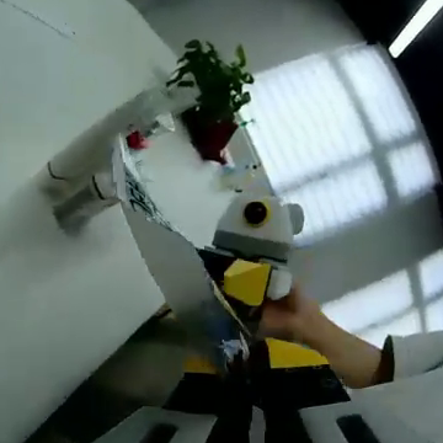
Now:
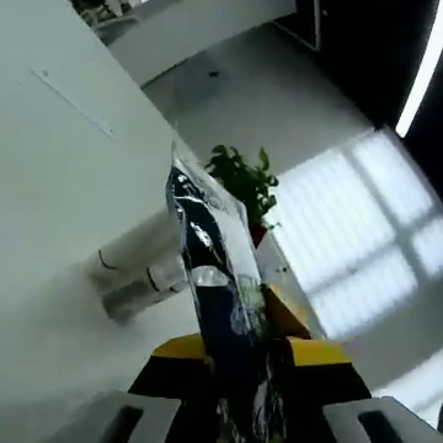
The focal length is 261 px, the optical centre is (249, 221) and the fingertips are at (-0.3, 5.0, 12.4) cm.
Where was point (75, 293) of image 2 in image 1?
[27, 210]
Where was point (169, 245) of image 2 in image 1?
[113, 151]
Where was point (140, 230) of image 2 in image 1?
[87, 139]
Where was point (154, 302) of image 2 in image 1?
[105, 206]
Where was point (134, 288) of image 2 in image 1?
[83, 196]
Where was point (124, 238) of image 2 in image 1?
[72, 147]
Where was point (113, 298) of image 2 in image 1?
[64, 208]
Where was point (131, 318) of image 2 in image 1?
[83, 226]
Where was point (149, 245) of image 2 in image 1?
[95, 152]
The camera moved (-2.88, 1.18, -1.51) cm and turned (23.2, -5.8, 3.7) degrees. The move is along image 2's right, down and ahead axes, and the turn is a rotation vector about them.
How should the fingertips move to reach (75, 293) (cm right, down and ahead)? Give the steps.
Match in image 1: (27, 210)
Lens distortion: too large to triangulate
Estimated depth ~ 23.5 cm
Right of the camera ~ -19.3 cm
Down from the camera ~ 8.0 cm
From the fingertips = (right, down, depth) - fingertips = (-19.3, 8.0, 23.5) - (-0.3, 5.0, 12.4) = (-19.0, 3.0, 11.1) cm
Between the fingers? no
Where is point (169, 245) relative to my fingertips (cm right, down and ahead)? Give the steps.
Match in image 1: (113, 151)
Lens distortion: too large to triangulate
Estimated depth ~ 29.7 cm
Right of the camera ~ -9.4 cm
Down from the camera ~ 2.8 cm
From the fingertips = (right, down, depth) - fingertips = (-9.4, 2.8, 29.7) - (-0.3, 5.0, 12.4) = (-9.1, -2.2, 17.3) cm
Between the fingers? no
